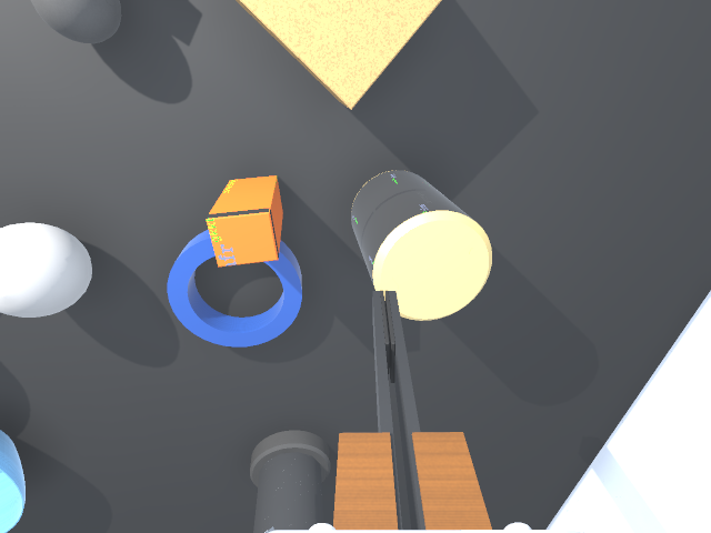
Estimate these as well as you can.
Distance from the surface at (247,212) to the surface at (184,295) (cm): 12.6
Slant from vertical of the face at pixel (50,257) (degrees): 28
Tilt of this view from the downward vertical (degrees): 28
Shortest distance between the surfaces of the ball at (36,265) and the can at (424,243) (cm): 19.7
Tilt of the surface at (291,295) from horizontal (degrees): 0
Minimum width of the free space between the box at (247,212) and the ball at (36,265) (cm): 10.7
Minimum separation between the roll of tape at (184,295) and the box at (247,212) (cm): 0.6
